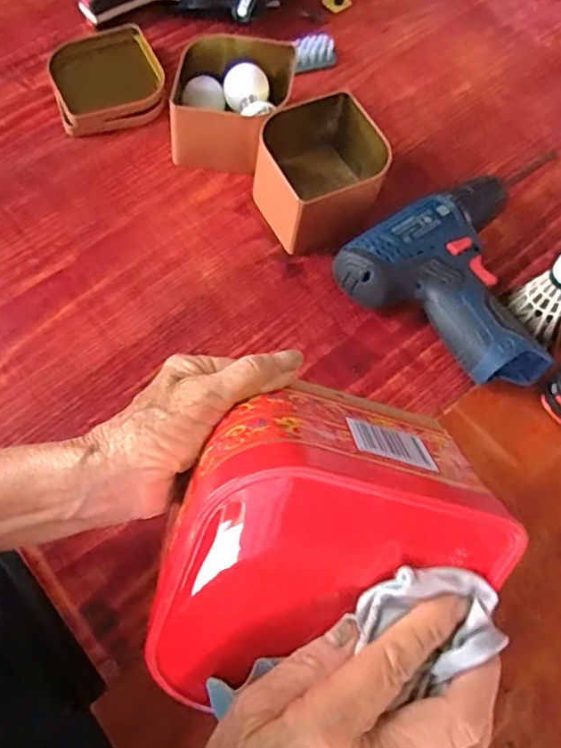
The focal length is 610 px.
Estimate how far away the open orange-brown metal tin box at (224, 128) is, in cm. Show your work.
Edges: (231, 34), (231, 173)
Actual size ≈ 12.4 cm
Apparent size = 173 - 34 = 139 px
Depth = focal length × actual size / apparent size = 610 × 12.4 / 139 = 54.4 cm
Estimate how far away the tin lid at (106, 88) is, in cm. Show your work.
Edges: (54, 97), (164, 70)
Actual size ≈ 10.7 cm
Apparent size = √((164 - 54)² + (97 - 70)²) = 113 px
Depth = focal length × actual size / apparent size = 610 × 10.7 / 113 = 57.8 cm
